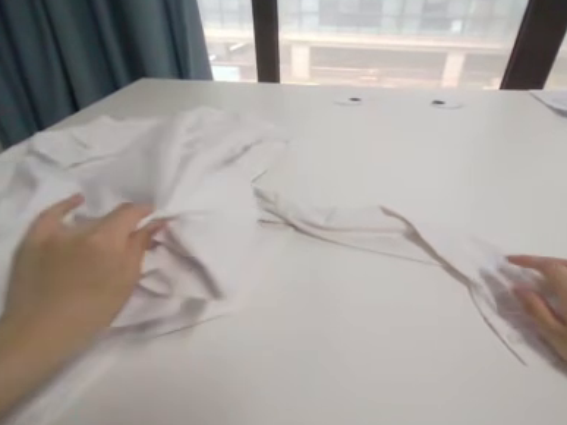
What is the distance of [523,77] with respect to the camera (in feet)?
4.458

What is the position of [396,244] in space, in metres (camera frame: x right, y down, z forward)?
(0.119, 0.045, 0.471)

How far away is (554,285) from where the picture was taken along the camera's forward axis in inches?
13.25

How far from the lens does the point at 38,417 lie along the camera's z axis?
0.304 meters

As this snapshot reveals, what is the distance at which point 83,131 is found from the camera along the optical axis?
0.610 m

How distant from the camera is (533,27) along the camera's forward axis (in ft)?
4.208

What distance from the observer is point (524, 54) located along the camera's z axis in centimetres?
132.8

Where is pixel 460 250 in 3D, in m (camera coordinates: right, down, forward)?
(0.178, 0.050, 0.449)

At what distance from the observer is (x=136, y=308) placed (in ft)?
1.047

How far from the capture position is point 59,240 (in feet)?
0.887

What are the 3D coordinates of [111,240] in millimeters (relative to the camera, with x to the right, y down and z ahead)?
(-100, 22, 276)

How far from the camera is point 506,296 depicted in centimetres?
38.4
